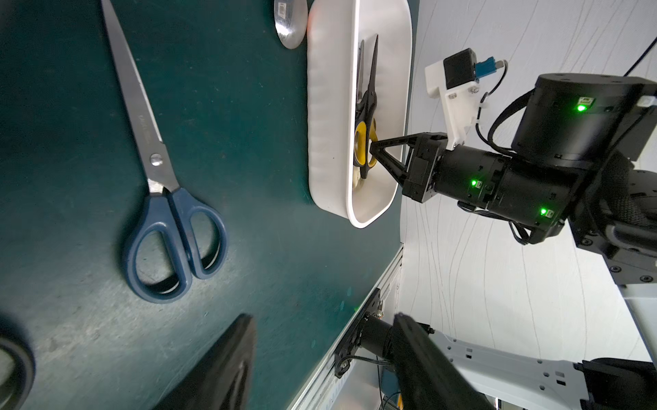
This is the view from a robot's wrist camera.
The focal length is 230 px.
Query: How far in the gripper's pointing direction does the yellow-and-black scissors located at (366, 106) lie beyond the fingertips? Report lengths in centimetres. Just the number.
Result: 26.1
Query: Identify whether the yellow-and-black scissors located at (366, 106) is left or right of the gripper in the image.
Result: right
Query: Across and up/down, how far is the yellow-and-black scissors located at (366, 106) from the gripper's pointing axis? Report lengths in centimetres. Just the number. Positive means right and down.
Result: 5.4, -5.4
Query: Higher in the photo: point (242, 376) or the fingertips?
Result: the fingertips
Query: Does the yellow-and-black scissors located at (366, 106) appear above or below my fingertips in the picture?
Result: above
